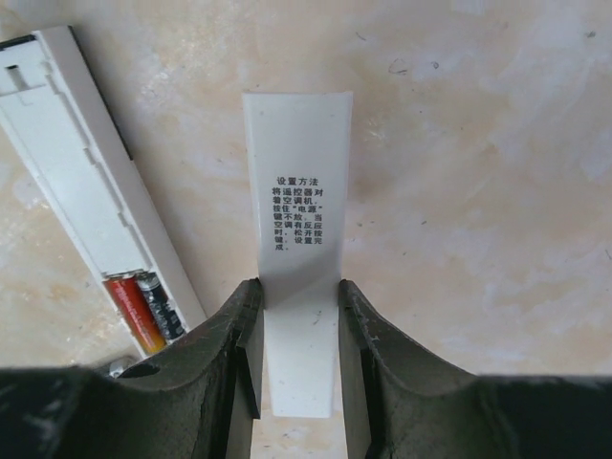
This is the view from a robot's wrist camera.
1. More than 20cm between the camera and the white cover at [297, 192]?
no
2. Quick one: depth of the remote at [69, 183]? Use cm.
15.1cm
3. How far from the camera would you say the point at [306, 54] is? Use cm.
15.0cm
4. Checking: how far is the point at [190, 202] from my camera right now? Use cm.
18.1cm
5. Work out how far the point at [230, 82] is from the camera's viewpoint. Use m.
0.155m
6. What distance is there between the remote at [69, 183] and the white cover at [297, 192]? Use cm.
8.9cm
